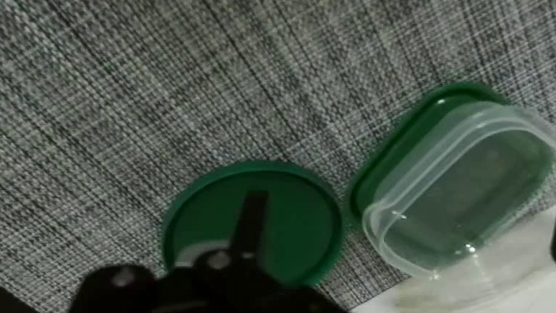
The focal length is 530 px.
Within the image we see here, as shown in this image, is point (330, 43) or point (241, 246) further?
point (330, 43)

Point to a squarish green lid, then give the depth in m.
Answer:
(413,146), 0.229 m

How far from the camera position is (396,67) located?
0.220m

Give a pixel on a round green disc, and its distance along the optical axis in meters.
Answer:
[298,221], 0.255 meters

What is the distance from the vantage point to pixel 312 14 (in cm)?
20.2

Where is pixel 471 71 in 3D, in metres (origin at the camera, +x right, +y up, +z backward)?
(0.085, 0.037, -0.227)

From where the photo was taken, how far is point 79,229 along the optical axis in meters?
0.239

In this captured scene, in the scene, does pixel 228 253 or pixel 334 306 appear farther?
pixel 228 253

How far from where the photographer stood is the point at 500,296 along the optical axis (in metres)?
0.293

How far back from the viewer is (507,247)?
282mm

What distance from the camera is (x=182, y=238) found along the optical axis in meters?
0.247

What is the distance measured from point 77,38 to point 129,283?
11.7 cm

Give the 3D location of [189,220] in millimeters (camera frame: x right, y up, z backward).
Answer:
(-40, -29, -241)

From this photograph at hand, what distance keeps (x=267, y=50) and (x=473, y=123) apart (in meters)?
0.089

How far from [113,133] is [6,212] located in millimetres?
59

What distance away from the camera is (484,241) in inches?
10.89

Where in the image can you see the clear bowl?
(481, 196)

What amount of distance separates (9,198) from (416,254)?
0.186m

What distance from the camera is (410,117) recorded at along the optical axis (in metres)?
0.228

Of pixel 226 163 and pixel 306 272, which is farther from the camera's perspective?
pixel 306 272
